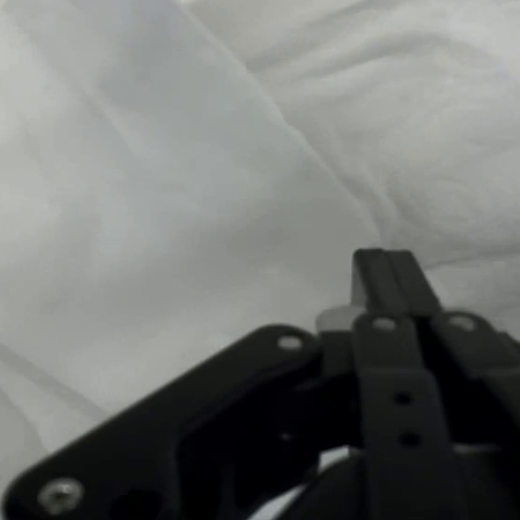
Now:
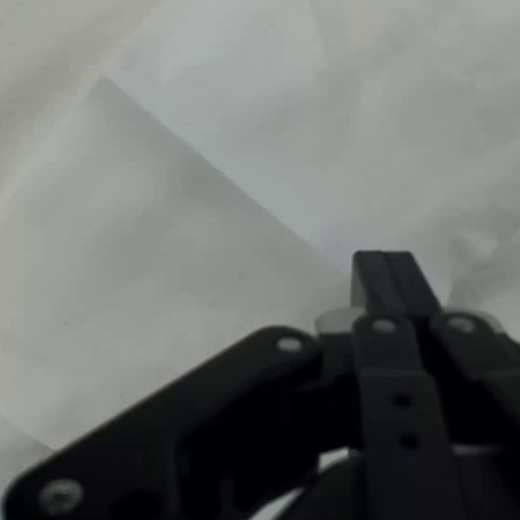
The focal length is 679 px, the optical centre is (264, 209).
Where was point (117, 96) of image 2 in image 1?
out of view
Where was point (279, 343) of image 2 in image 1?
on the gripper
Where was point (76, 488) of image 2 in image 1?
on the gripper
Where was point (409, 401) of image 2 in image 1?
on the gripper
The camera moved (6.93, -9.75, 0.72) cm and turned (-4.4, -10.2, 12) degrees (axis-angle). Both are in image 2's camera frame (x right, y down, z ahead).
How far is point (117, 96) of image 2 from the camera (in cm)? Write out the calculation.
In image 1: out of view, so can't triangulate
Depth by eye: about 18.9 cm
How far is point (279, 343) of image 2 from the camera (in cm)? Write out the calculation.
In image 1: it moves with the camera, so can't triangulate
Depth by eye: about 11.9 cm
